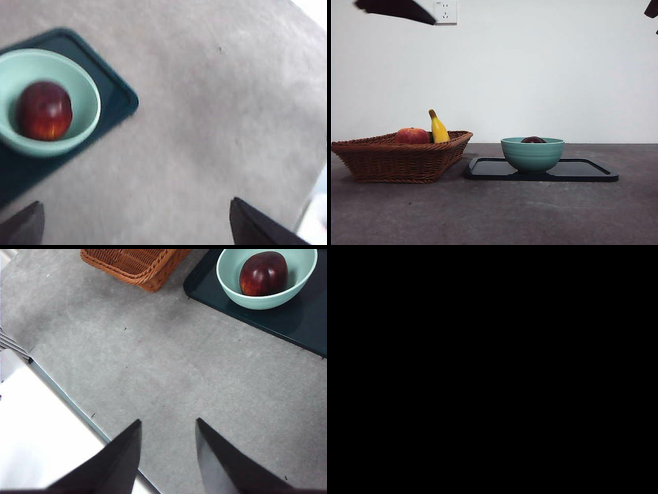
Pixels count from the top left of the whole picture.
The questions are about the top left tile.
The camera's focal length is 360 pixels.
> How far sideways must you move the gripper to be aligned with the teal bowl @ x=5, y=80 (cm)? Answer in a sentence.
Compared with the fingertips, the teal bowl @ x=5, y=80 sits off to the side by 14.7 centimetres left.
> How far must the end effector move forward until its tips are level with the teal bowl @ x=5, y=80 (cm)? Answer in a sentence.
Projected onto the approach axis, the distance from the fingertips to the teal bowl @ x=5, y=80 comes to 27.9 centimetres.
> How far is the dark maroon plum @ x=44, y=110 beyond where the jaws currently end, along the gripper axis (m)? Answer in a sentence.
In the gripper's forward direction, the gap from the tips to the dark maroon plum @ x=44, y=110 measures 0.237 metres.
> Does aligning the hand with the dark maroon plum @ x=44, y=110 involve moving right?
no
